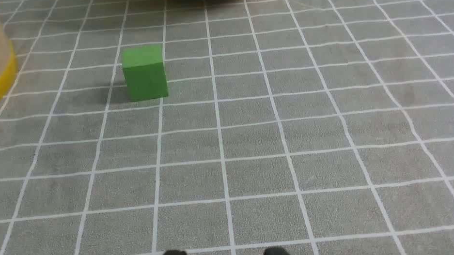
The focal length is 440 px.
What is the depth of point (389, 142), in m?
0.355
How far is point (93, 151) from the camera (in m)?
0.354
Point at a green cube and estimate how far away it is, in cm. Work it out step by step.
Pixel: (145, 73)
Edges: (140, 46), (148, 99)
Apparent size = √((148 - 140)² + (99 - 46)²) = 54 px
Physical size ≈ 4.9 cm
Distance = focal length × physical size / apparent size = 440 × 4.9 / 54 = 39.9 cm
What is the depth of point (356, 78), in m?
0.429
